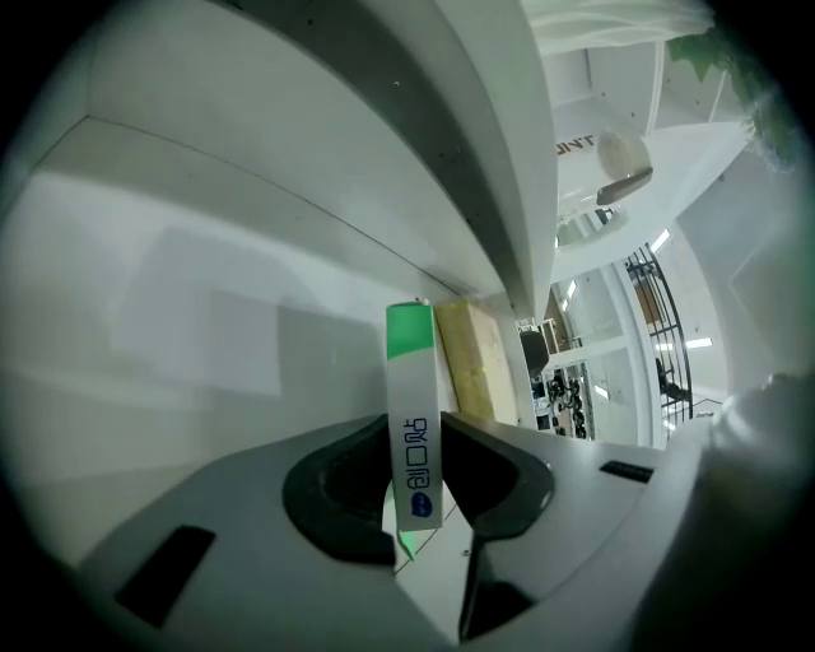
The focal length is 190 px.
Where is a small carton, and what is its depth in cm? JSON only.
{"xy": [413, 396], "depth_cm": 8.2}
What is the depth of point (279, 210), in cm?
9.8
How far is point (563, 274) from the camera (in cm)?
162.4
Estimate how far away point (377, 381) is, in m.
0.13
